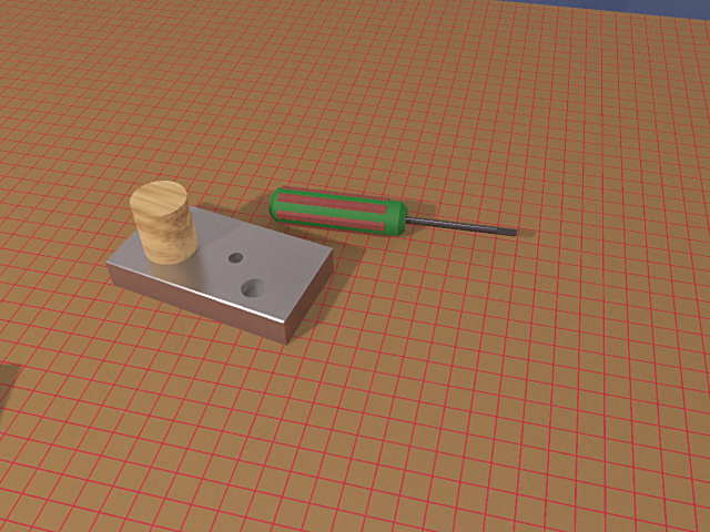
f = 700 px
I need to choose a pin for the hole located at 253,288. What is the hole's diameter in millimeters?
12 millimetres
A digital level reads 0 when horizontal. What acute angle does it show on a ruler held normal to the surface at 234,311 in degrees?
1 deg
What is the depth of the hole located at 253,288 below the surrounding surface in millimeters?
6 millimetres
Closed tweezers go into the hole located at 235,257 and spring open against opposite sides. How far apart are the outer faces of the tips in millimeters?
7 millimetres
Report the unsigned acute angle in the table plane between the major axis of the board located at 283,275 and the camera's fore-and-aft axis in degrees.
66 deg
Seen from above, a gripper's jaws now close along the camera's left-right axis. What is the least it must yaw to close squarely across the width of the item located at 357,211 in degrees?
79 deg
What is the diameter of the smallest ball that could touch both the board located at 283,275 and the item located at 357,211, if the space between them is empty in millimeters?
15 millimetres
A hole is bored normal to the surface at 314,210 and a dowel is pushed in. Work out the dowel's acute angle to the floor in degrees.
37 deg
